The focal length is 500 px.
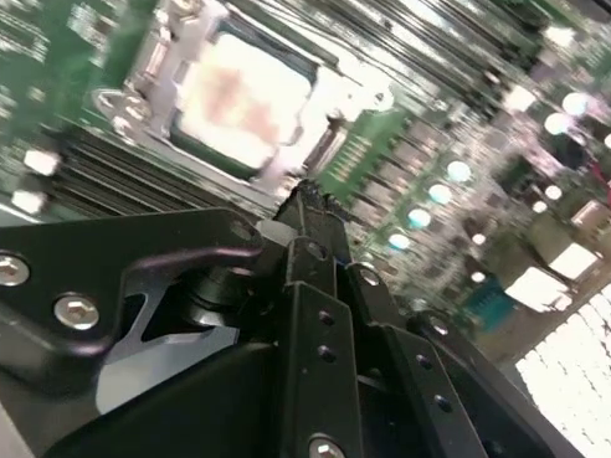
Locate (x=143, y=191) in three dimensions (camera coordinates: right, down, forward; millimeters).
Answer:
(-72, -16, 215)

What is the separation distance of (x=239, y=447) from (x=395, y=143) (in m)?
0.164

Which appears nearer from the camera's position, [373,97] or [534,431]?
[534,431]

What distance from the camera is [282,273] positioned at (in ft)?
0.364

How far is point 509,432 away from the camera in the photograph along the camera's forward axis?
9.6cm

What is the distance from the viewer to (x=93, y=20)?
0.589 ft

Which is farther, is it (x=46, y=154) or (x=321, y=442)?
(x=46, y=154)

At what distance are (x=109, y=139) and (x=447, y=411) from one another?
0.174 m

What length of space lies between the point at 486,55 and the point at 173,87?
0.120 meters

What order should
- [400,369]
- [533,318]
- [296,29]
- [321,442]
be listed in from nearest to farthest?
[321,442], [400,369], [296,29], [533,318]

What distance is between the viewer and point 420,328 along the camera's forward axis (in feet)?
0.375

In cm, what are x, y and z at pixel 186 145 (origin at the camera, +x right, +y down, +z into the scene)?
(-4.9, -3.4, 20.3)

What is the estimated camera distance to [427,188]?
0.719ft

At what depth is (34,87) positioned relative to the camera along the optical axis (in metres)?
0.191

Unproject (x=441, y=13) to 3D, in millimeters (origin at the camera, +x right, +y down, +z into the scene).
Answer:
(49, -79, 184)

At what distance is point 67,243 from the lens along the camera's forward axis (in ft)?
0.256

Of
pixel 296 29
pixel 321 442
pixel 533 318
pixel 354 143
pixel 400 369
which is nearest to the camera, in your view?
pixel 321 442

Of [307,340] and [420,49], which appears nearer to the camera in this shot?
[307,340]

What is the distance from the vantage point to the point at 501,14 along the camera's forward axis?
18.5 centimetres

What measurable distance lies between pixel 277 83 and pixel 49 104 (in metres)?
0.094

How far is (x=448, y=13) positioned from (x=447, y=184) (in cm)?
7.1

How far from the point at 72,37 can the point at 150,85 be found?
34mm

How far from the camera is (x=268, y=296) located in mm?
111
